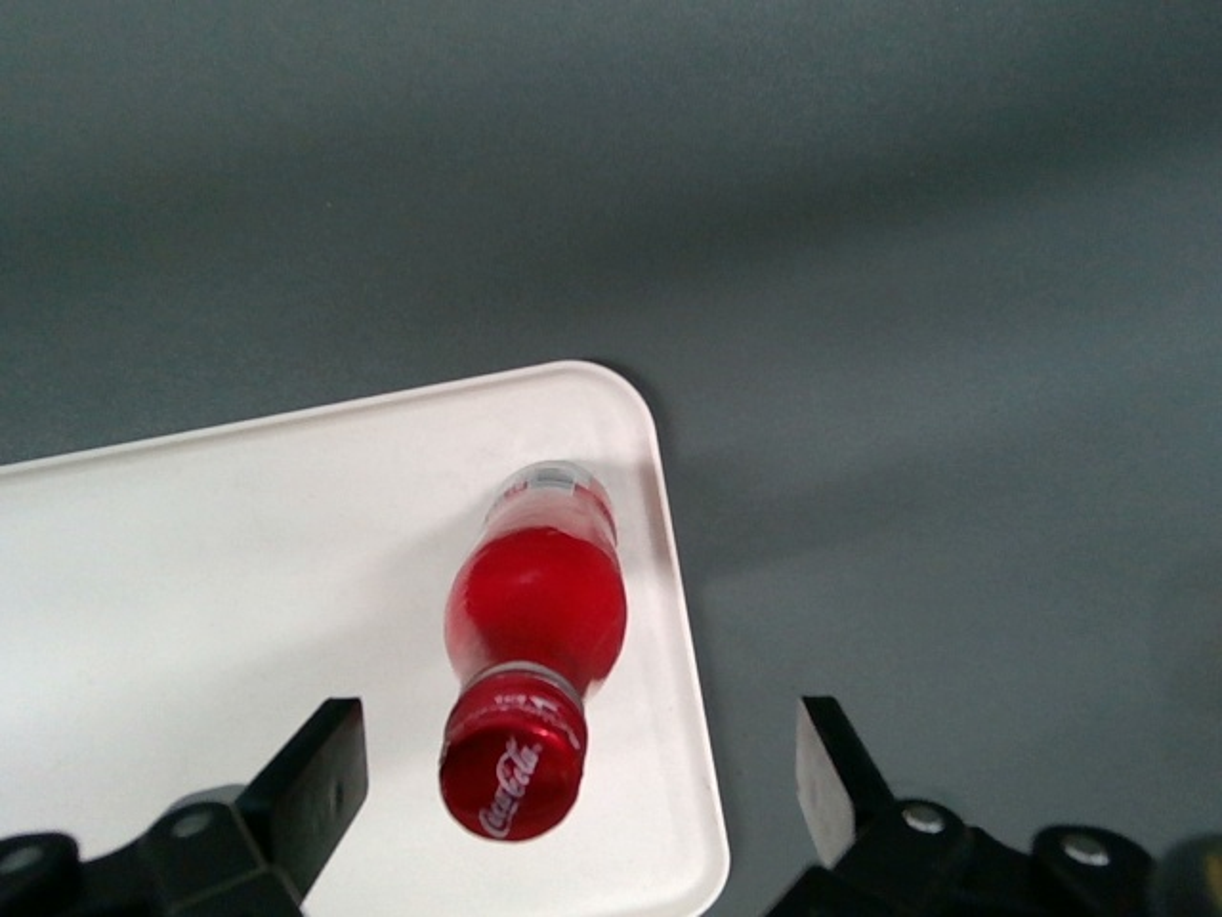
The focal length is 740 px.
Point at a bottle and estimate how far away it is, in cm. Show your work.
Location: (537, 610)
Edge pixels: (448, 648), (618, 654)
Size in the image = sqrt((618 - 448)**2 + (654 - 648)**2) = 170 px
Real size ~ 4.5 cm
Distance from the camera = focal length * real size / size in the image = 740 * 4.5 / 170 = 19.6 cm
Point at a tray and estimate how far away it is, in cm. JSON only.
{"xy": [205, 583], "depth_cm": 30.5}
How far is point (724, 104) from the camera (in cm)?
29.5
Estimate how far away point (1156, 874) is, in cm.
8.3
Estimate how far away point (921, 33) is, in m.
0.297
